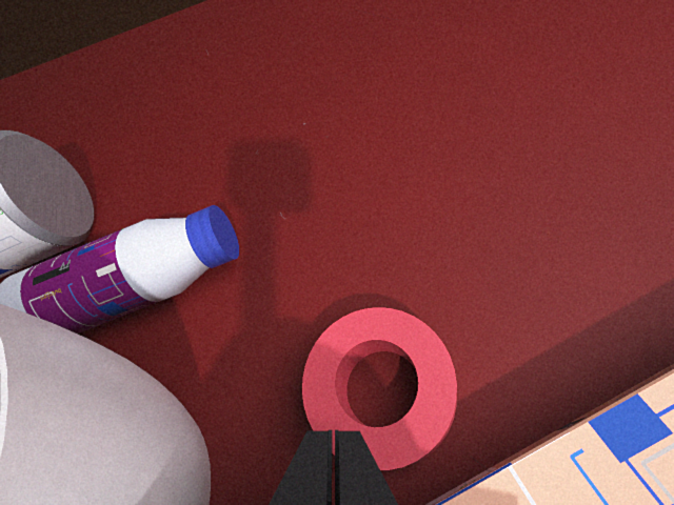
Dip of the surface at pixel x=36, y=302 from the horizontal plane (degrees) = 34
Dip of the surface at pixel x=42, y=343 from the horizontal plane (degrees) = 89
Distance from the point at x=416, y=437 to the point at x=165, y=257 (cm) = 13.6
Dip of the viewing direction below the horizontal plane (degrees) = 58
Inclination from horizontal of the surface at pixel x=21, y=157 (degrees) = 90
